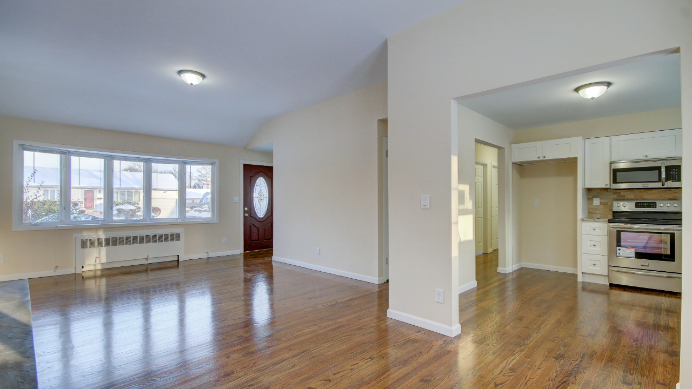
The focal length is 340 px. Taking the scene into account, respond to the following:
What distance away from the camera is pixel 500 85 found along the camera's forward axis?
8.46 feet

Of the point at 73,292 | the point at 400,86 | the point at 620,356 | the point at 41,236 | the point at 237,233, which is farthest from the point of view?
the point at 237,233

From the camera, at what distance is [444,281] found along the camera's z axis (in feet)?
9.50

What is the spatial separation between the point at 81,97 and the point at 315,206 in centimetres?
362

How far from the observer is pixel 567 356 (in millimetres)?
2514

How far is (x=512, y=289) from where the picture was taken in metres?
4.33

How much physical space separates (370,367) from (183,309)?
224 centimetres

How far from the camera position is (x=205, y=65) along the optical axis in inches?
152

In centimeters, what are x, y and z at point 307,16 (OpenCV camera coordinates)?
(-34, -155, 293)

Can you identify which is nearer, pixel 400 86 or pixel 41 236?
pixel 400 86

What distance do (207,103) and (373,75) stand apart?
2693 mm

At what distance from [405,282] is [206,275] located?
134 inches

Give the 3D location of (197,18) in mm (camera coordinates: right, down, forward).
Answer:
(-1281, -1524, 2896)

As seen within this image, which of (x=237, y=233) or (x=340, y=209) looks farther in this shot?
(x=237, y=233)

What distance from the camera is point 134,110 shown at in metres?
5.20

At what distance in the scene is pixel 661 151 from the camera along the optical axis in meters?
4.36

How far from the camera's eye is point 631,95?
392 cm

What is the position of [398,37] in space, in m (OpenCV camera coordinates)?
(0.52, -1.54, 3.29)

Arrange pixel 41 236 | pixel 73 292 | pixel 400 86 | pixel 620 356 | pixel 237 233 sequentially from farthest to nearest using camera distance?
pixel 237 233 → pixel 41 236 → pixel 73 292 → pixel 400 86 → pixel 620 356

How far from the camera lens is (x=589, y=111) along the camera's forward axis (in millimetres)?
4574

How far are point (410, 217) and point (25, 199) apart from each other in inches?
226

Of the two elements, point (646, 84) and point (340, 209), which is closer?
point (646, 84)

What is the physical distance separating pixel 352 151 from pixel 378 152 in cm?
48
